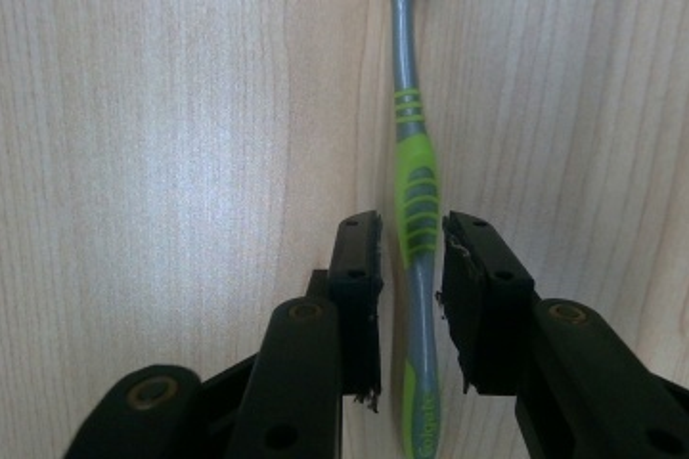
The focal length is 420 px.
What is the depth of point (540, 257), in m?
0.14
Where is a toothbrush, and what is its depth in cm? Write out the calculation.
Location: (418, 186)
Opposite edges: (399, 229), (437, 229)
Apparent size = 437 - 399 = 38 px
Real size ≈ 1.0 cm
Depth = focal length * real size / apparent size = 420 * 1.0 / 38 = 11.1 cm
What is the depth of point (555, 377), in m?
0.06
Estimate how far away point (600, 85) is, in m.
0.12
